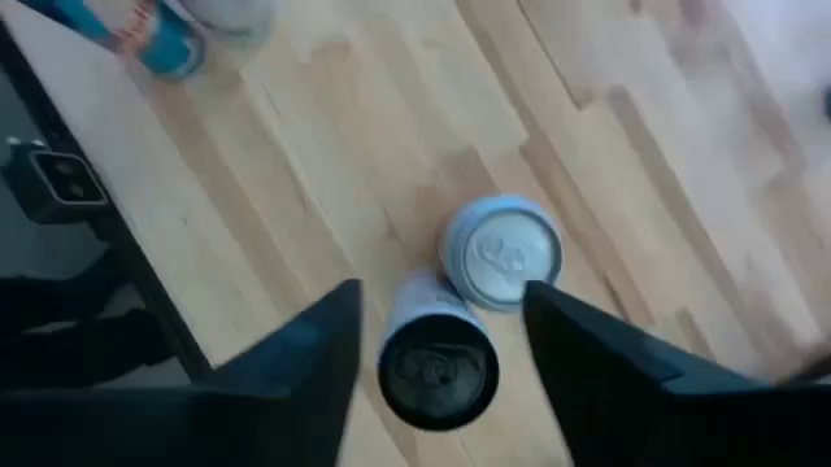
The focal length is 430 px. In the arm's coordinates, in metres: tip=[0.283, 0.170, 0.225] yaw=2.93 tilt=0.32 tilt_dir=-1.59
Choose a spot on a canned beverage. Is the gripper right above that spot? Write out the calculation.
Canned beverage: at (500, 251)
Spot straight below the gripper: (447, 254)
Offset right in the image ≈ 0.027 m
Offset up in the image ≈ 0.004 m
Image right, in the arm's axes = (cos(yaw), sin(yaw)) = (cos(2.93), sin(2.93)) = (-0.978, 0.210)
Image up, in the arm's axes = (-sin(yaw), cos(yaw)) = (-0.210, -0.978)
Move = offset right × image right + offset up × image up = 0.027 × (-0.978, 0.210) + 0.004 × (-0.210, -0.978) = (-0.027, 0.002) m
Goal = tip + move = (0.283, 0.170) + (-0.027, 0.002) = (0.256, 0.172) m
Length of the move = √((-0.027)² + 0.002²) = 0.027 m
Lined up (within 0.02 m)? 0.027 ≥ 0.02, so no
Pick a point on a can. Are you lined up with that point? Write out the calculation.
Can: at (134, 26)
Spot straight below the gripper: (447, 254)
Offset right in the image ≈ -0.191 m
Offset up in the image ≈ 0.135 m
Image right, in the arm's axes = (cos(yaw), sin(yaw)) = (cos(2.93), sin(2.93)) = (-0.978, 0.210)
Image up, in the arm's axes = (-sin(yaw), cos(yaw)) = (-0.210, -0.978)
Move = offset right × image right + offset up × image up = -0.191 × (-0.978, 0.210) + 0.135 × (-0.210, -0.978) = (0.158, -0.172) m
Goal = tip + move = (0.283, 0.170) + (0.158, -0.172) = (0.441, -0.002) m
Length of the move = √(0.158² + (-0.172)²) = 0.234 m
Lined up (within 0.02 m)? 0.234 ≥ 0.02, so no
